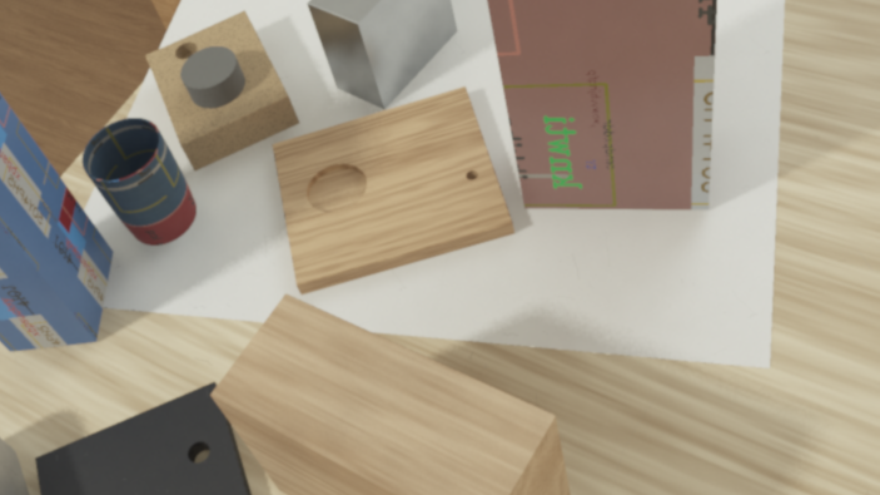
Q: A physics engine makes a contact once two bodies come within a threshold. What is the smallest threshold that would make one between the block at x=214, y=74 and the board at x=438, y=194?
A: 15mm
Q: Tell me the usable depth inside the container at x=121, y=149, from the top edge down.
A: 56mm
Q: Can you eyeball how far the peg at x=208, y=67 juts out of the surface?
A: 17mm
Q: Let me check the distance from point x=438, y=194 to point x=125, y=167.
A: 178mm
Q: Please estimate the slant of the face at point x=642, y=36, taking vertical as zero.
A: 0°
